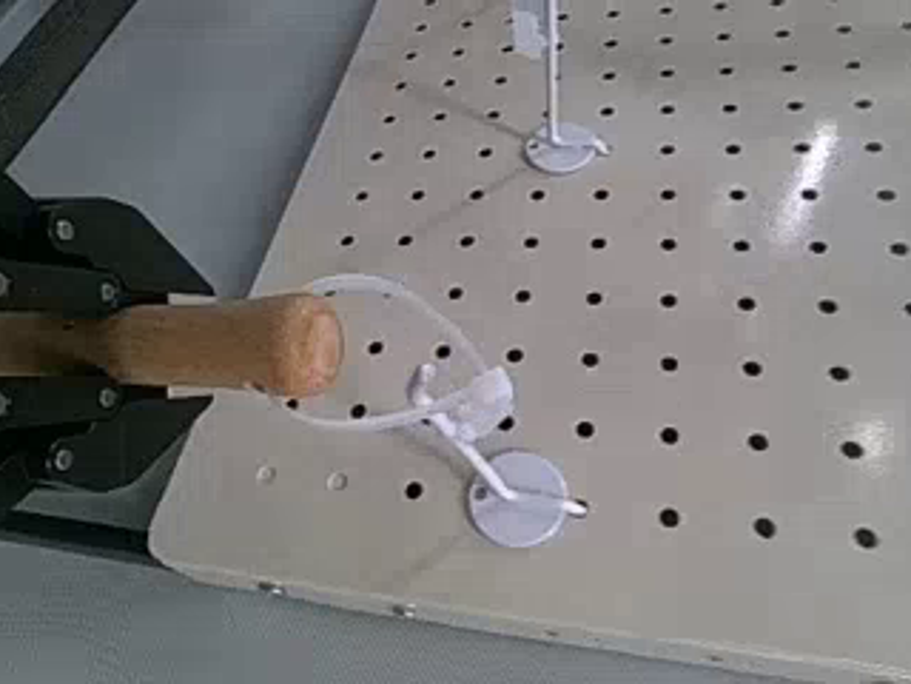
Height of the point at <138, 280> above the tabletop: 0.124 metres
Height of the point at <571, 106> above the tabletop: 0.000 metres
